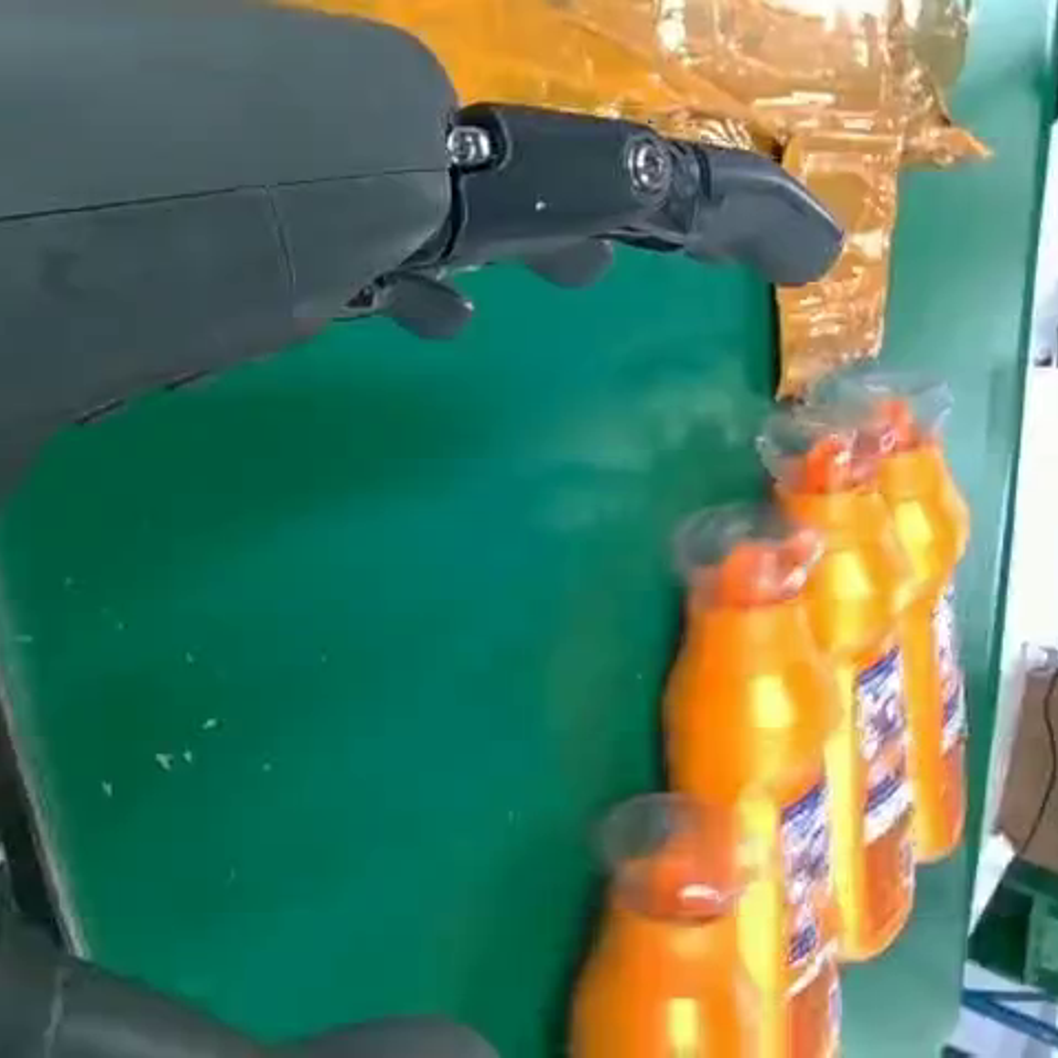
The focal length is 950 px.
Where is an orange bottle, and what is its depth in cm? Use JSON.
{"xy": [754, 704], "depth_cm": 37.8}
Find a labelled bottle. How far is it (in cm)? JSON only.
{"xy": [871, 397], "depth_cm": 45.9}
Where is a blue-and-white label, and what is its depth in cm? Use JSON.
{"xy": [807, 814], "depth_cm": 41.4}
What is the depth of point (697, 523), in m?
0.398
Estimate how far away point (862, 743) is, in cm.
46.0
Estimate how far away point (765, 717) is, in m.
0.379
